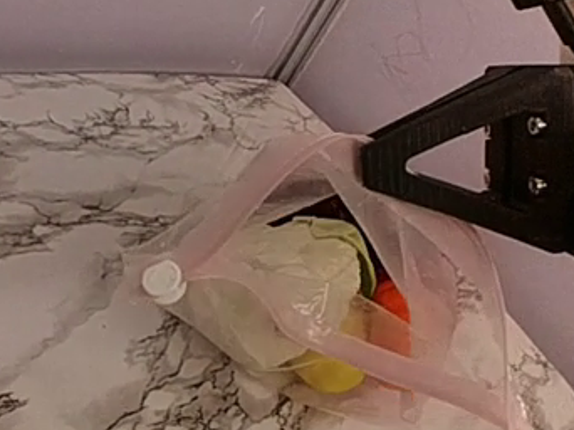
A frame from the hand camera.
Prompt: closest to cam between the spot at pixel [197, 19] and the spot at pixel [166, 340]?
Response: The spot at pixel [166, 340]

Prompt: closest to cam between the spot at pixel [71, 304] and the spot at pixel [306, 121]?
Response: The spot at pixel [71, 304]

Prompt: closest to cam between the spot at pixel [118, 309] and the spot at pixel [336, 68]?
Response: The spot at pixel [118, 309]

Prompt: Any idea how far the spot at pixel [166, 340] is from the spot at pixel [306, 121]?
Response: 454mm

